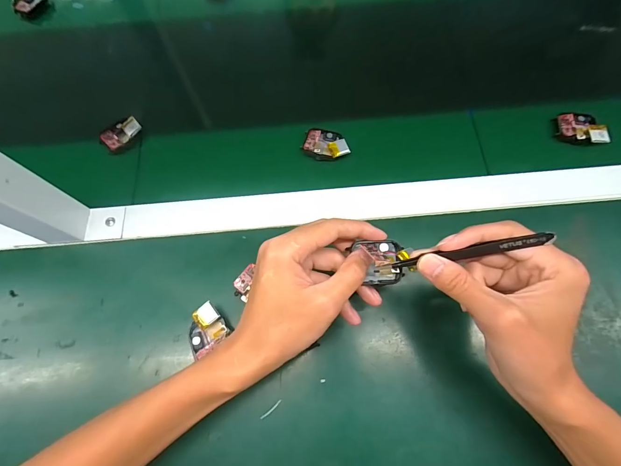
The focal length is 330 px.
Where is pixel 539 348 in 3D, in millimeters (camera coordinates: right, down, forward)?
(147, 74, 209)

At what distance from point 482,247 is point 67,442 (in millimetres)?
331

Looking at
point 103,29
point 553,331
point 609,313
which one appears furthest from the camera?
point 103,29

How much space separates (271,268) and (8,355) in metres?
0.296

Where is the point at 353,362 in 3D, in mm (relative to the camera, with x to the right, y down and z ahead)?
(41, 123, 311)

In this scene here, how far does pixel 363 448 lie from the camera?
287 millimetres

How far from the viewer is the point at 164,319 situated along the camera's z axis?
32.8 centimetres

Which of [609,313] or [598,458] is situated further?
[609,313]

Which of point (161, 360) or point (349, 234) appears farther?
point (161, 360)

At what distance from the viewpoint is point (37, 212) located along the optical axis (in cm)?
29.9

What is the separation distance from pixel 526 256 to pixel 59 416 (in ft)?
1.349

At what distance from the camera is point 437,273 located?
0.233 metres

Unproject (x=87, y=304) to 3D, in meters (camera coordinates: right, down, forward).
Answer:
(-0.229, 0.073, 0.335)

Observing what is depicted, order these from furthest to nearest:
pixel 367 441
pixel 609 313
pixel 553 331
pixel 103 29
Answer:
1. pixel 103 29
2. pixel 609 313
3. pixel 367 441
4. pixel 553 331

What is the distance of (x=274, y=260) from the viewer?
0.776 feet

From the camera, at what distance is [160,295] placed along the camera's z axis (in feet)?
1.106

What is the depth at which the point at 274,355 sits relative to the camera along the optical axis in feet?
0.746

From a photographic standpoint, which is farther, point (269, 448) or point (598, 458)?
point (269, 448)

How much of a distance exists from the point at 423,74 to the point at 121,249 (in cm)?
104.5

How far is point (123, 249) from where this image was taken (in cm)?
35.4

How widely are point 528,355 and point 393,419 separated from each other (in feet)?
0.464

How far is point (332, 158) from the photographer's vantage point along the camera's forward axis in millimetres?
377

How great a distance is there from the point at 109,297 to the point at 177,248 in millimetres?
83
